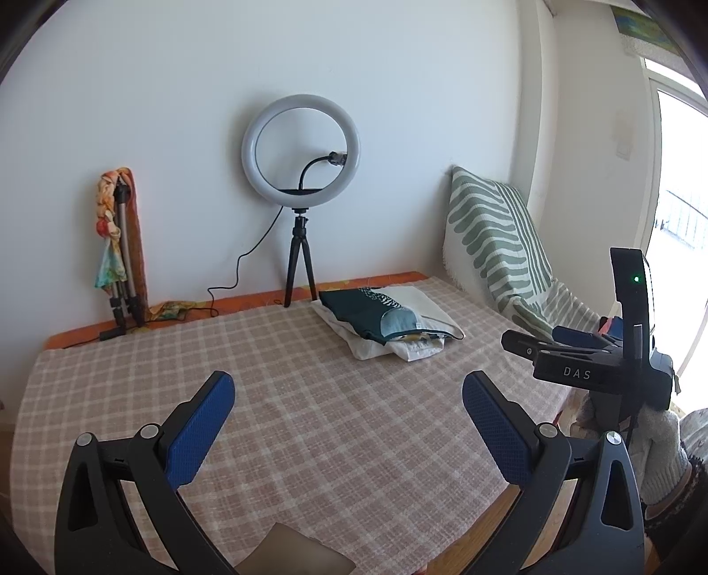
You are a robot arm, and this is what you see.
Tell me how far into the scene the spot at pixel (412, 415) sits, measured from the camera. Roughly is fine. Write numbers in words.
Thirty-seven centimetres.

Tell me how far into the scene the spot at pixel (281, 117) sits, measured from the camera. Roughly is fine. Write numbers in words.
Forty-nine centimetres.

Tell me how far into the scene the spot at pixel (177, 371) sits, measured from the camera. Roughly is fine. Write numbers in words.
Thirty-seven centimetres.

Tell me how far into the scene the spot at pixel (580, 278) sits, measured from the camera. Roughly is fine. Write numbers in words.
One hundred three centimetres.

